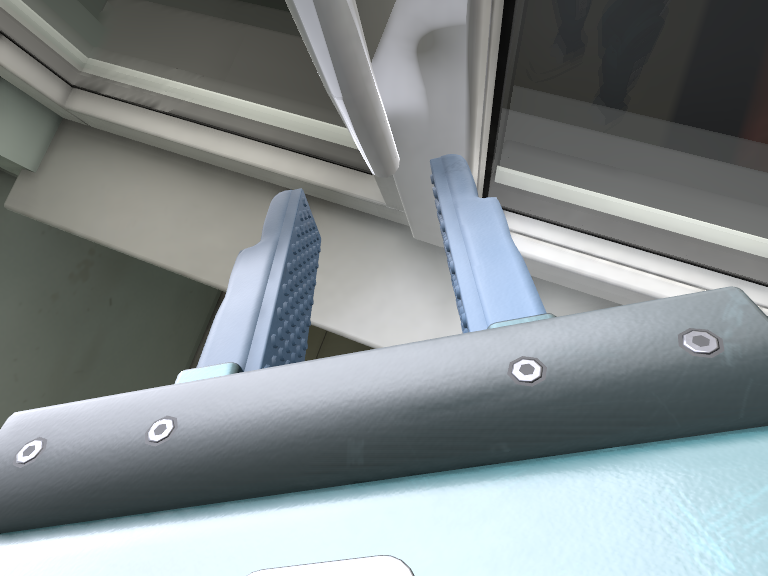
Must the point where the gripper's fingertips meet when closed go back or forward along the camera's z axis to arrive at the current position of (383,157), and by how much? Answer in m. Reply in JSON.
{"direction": "forward", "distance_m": 0.051}

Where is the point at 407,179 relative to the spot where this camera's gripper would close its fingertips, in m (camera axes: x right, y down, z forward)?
(0.021, -0.052, 0.195)

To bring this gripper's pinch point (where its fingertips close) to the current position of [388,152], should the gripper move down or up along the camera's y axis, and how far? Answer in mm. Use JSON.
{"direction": "up", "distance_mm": 30}

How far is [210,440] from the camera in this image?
0.06 meters

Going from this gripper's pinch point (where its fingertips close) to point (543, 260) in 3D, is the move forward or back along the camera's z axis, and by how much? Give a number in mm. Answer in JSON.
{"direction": "forward", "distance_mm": 269}

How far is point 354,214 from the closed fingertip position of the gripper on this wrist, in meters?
0.42

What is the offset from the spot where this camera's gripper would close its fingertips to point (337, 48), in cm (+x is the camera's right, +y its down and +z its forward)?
(-0.9, -3.9, -1.9)

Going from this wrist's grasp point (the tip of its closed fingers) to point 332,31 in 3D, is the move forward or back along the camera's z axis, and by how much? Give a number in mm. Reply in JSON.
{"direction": "back", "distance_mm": 25}

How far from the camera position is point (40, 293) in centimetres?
91.9

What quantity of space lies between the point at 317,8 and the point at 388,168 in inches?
3.93

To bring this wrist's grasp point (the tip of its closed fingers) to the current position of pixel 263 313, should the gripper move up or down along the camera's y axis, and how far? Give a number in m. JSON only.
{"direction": "down", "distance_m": 0.033}

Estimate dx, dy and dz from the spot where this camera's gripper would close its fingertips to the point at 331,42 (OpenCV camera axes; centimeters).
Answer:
(-1.1, -3.9, -2.2)

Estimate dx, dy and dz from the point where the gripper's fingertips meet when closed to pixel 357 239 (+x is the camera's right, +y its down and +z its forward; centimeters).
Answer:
(-2.8, -2.9, 40.6)

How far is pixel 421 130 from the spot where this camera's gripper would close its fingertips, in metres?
0.13

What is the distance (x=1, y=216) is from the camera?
0.80 meters

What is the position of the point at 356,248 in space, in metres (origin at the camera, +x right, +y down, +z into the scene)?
(-0.032, -0.046, 0.554)

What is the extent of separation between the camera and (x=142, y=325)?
122.6 cm

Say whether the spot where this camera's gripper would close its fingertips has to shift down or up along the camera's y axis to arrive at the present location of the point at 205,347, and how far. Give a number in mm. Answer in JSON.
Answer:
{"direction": "down", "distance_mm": 40}

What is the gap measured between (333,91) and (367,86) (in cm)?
1.1
